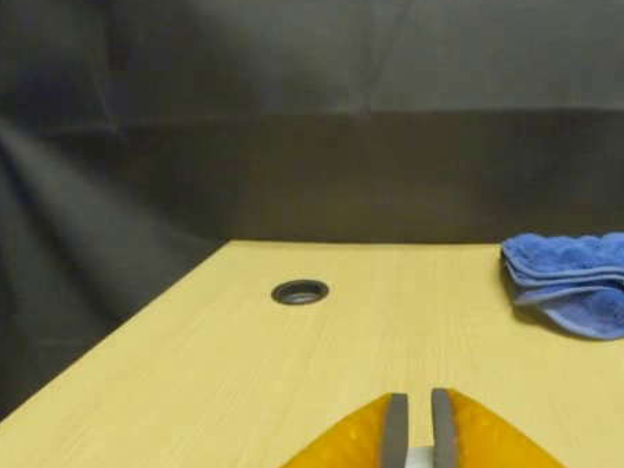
The surface at (x=386, y=255) appears at a camera distance of 532 mm.
The distance between the camera and the surface at (x=616, y=380) comes out to 239 mm.
The Euclidean distance from the surface at (x=130, y=310) to the surface at (x=435, y=369) measures 530 mm.
Looking through the camera, the surface at (x=435, y=369) is about 298 mm away.
